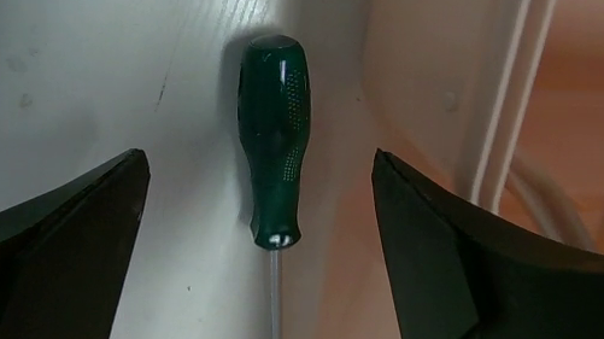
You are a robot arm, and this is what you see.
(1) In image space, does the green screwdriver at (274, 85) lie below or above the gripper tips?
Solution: Above.
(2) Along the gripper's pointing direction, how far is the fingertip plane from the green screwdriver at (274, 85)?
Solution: 4.4 cm.
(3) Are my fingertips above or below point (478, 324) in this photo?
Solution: Above.
